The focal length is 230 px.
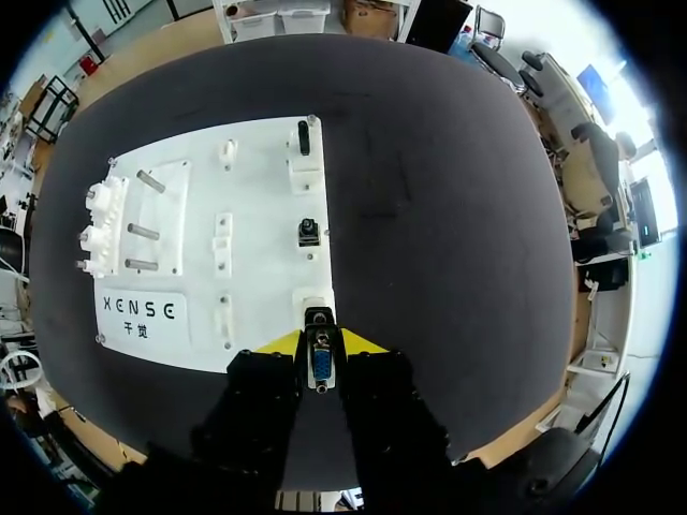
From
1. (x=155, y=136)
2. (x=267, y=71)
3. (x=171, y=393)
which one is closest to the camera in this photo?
(x=171, y=393)

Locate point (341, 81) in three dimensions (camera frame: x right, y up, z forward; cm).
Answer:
(1.4, 21.9, 23.3)

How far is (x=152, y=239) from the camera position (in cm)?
17.5

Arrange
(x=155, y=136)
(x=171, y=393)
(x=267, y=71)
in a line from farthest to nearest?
(x=267, y=71)
(x=155, y=136)
(x=171, y=393)

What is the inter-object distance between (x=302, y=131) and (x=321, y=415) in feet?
0.835

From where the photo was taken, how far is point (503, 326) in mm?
209

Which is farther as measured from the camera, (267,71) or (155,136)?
(267,71)

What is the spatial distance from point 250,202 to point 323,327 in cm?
13.8

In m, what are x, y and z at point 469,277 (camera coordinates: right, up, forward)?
(0.150, -0.029, 0.212)

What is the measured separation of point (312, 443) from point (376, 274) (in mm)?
194

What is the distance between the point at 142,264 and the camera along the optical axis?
148 millimetres

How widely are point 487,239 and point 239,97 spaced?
0.346 m

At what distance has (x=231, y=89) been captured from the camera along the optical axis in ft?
0.720

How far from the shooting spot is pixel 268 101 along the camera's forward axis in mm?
220

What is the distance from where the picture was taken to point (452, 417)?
189 mm

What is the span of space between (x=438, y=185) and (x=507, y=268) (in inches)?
5.40

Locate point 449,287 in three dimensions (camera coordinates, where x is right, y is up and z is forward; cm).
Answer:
(12.1, -3.7, 20.8)

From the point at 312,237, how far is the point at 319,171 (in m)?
0.058

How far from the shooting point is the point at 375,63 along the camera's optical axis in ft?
0.802

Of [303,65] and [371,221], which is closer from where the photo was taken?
[371,221]

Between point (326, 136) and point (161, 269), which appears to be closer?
point (161, 269)

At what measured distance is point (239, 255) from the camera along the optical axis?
0.187m

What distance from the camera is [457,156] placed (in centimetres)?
23.1
